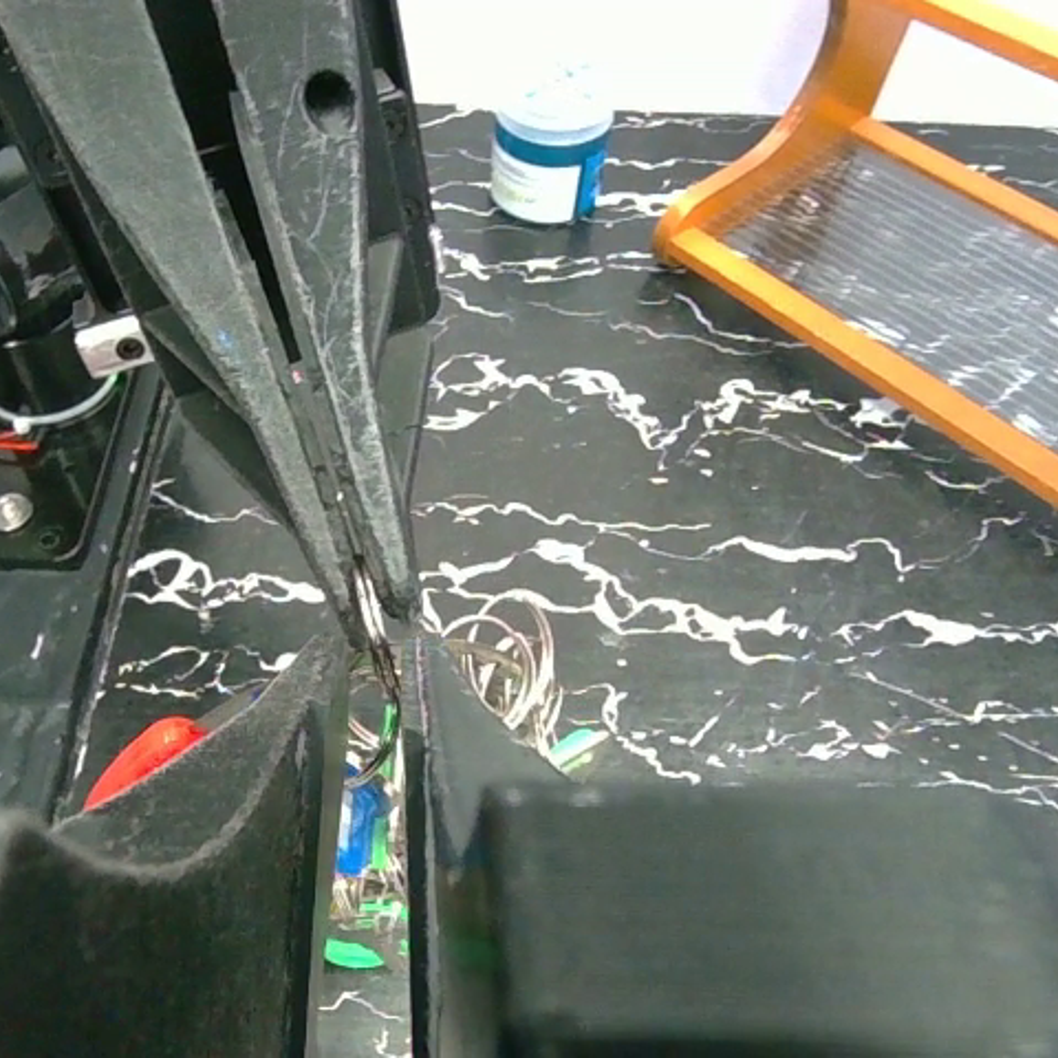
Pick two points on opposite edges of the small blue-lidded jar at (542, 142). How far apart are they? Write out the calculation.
Physical size ≈ 6.1 cm
Opposite edges: (493, 137), (605, 150)
Apparent size = √((605 - 493)² + (150 - 137)²) = 113 px
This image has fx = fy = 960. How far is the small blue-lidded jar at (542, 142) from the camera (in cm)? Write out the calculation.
Depth = focal length · physical size / apparent size = 960 · 6.1 / 113 = 51.8 cm
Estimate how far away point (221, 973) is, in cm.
6.5
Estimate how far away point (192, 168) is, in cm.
14.1
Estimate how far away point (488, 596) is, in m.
0.40
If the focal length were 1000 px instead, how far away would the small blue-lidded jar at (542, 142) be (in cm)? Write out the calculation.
Depth = focal length · physical size / apparent size = 1000 · 6.1 / 113 = 54.0 cm
